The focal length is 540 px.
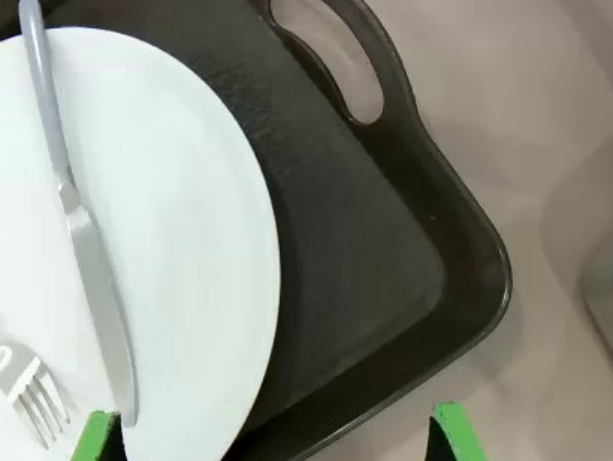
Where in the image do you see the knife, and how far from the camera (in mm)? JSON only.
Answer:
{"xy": [91, 279], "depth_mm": 230}

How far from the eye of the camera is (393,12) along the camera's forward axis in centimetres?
26.5

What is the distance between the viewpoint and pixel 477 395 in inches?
9.07

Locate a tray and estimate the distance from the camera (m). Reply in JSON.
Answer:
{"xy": [449, 279], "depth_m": 0.234}

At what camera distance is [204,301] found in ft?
0.735

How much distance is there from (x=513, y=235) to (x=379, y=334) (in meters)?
0.079

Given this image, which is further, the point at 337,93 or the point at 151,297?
the point at 337,93

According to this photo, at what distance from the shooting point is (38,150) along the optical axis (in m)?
0.242

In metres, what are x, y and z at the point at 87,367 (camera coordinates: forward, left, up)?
(0.225, 0.098, -0.061)

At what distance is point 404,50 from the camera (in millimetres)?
261

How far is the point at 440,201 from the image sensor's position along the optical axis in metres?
0.229

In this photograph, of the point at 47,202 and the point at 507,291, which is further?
the point at 47,202

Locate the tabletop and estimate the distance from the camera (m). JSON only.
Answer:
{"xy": [509, 83], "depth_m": 0.256}

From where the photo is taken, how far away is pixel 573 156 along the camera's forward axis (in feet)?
0.812

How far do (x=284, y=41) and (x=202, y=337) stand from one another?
0.493 feet

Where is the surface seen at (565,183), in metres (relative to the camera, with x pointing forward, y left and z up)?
(0.245, -0.127, 0.024)

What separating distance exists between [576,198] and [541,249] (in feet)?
0.107

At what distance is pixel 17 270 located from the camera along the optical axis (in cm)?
23.3

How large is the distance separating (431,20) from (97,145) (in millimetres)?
178
